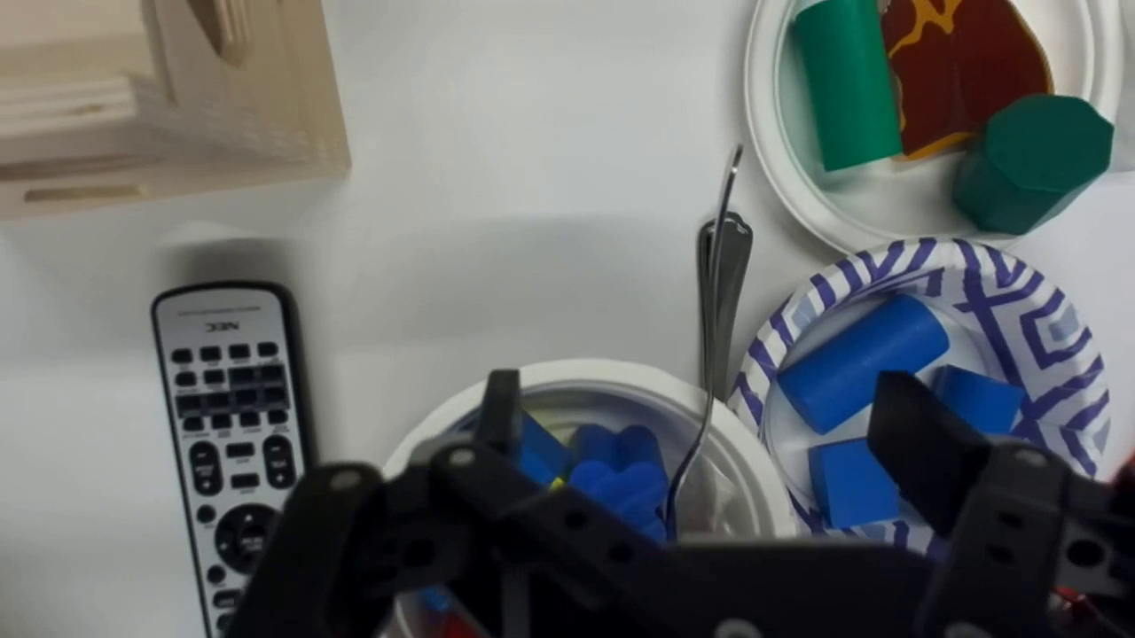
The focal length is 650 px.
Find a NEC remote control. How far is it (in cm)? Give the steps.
Location: (226, 330)
Edges: (178, 465), (309, 443)
Size in pixels = sqrt((309 - 178)^2 + (465 - 443)^2) = 133 px
Real size ≈ 4.8 cm
Depth = focal length * real size / size in pixels = 650 * 4.8 / 133 = 23.5 cm
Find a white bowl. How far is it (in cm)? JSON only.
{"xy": [585, 382], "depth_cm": 22.2}
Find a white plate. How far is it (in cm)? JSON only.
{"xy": [869, 205], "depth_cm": 27.0}
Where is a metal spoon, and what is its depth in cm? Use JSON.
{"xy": [739, 151], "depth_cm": 26.3}
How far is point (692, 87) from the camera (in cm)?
26.0
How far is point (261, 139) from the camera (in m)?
0.172
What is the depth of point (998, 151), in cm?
23.1
